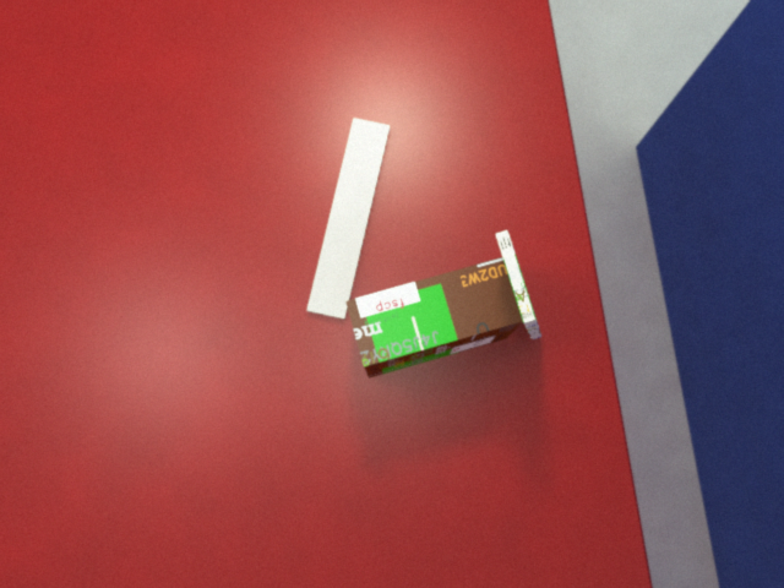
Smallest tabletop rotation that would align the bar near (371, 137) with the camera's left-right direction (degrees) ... 77
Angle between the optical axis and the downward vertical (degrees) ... 10
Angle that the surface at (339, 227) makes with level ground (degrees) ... 0
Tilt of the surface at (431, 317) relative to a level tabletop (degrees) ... 0
